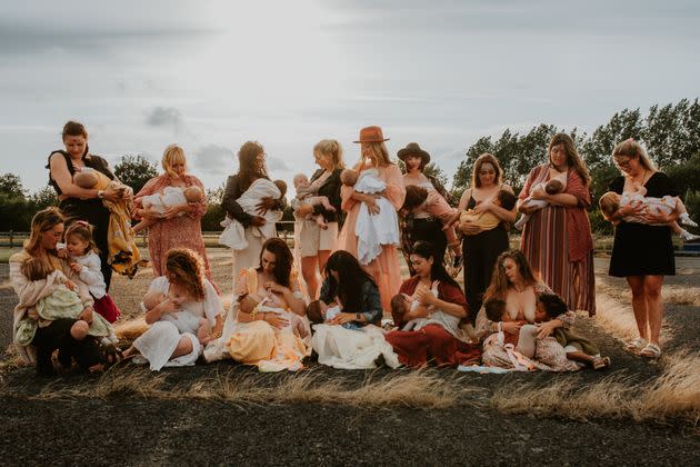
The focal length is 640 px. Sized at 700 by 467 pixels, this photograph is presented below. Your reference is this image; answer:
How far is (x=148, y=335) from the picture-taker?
5.11 metres

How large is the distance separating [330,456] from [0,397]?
2.45 metres

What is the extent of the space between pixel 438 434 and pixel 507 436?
0.37 meters

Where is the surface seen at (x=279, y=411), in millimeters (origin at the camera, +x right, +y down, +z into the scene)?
(-429, 1084, 3912)

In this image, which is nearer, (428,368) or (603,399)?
(603,399)

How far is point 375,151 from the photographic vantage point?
6.44 metres

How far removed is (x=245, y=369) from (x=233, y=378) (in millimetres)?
329

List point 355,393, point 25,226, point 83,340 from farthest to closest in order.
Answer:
point 25,226
point 83,340
point 355,393

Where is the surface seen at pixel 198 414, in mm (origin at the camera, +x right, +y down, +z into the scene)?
(-911, 1085, 3865)

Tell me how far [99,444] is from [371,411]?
5.05ft

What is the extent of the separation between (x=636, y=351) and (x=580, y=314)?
2.52m

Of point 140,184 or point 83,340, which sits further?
point 140,184

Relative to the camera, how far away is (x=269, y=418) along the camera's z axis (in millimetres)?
3781

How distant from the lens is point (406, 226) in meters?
6.61

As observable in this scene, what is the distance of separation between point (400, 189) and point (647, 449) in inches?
140

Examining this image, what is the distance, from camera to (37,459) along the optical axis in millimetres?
3207

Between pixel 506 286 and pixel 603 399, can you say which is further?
pixel 506 286

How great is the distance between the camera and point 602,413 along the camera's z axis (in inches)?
153

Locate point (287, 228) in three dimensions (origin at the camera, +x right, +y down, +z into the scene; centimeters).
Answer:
(-375, -30, 3841)

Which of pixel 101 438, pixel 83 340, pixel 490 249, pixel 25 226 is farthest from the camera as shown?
pixel 25 226

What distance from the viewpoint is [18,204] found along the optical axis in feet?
160

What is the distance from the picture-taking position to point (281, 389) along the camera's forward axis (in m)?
4.26

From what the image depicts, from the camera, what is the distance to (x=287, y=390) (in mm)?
4254
